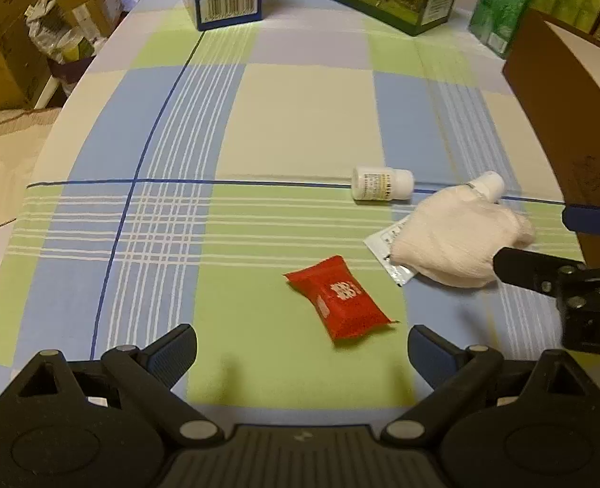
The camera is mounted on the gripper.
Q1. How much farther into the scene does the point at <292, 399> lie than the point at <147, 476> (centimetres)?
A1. 16.3 cm

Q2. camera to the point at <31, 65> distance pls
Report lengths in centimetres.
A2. 72.9 cm

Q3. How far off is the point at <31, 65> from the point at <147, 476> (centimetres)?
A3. 118.6 cm

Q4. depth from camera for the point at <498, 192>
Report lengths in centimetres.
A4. 27.5 cm

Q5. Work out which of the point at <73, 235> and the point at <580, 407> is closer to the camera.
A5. the point at <580, 407>

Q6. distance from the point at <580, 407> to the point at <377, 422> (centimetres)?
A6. 17.0 cm

